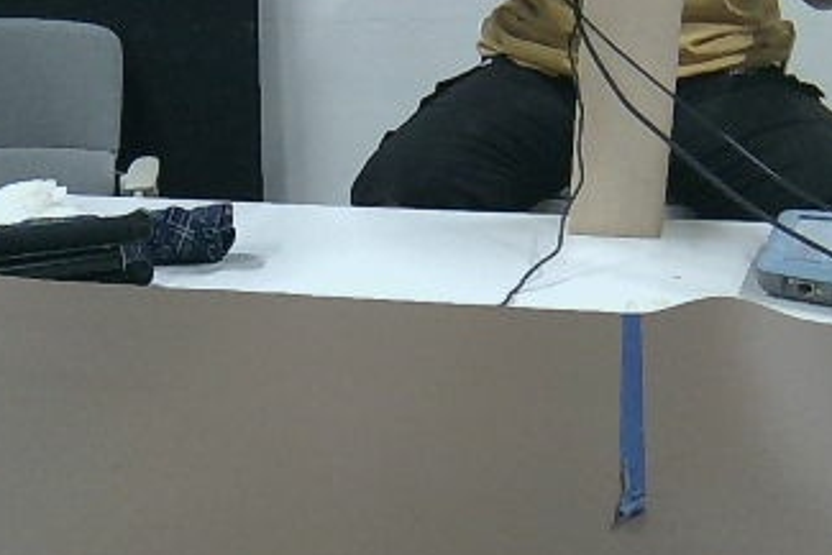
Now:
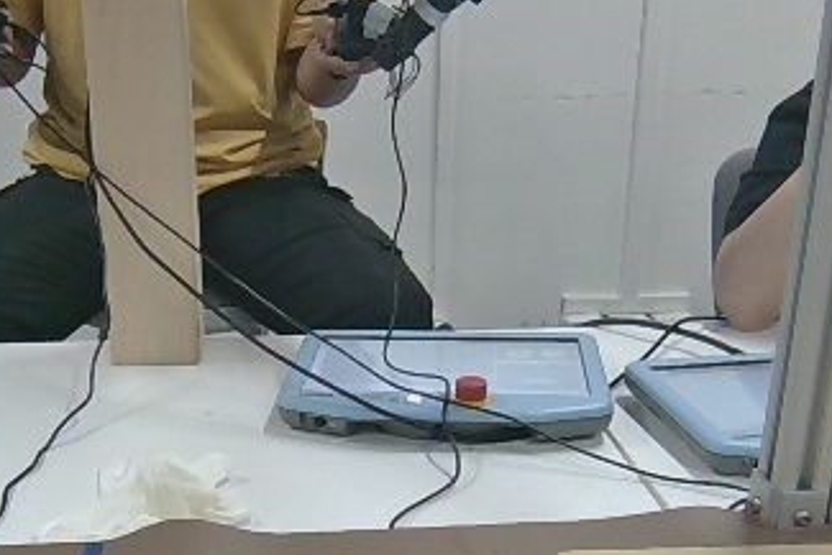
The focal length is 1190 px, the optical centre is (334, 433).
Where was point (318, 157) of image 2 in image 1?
[783, 57]
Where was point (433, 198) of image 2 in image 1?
out of view
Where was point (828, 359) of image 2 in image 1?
out of view
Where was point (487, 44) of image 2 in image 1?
out of view
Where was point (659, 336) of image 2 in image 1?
out of view
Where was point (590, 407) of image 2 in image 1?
out of view
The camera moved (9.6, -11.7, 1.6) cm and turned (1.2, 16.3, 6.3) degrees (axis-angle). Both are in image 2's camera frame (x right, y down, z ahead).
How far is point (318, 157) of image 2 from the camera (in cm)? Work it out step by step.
Same point in image 1: (783, 57)
Lens distortion: small
Corrected for the turn = (783, 57) rotated by (-1.2, -16.3, -6.3) degrees = (385, 79)
Parallax in y = 79 − 157 = -78 px
Pixels from centre = 79 − 433 = -354 px
Depth = (focal length × move down − pixels from centre × move ahead) / parallax = (1190 × (-11.7) − (-354) × 1.6) / (-78) = (-13923 − (-566.4)) / (-78) = -13356.6 / (-78) = 171.2 cm
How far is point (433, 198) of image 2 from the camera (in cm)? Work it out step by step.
Same point in image 1: out of view, so can't triangulate
Depth ≈ 251.9 cm
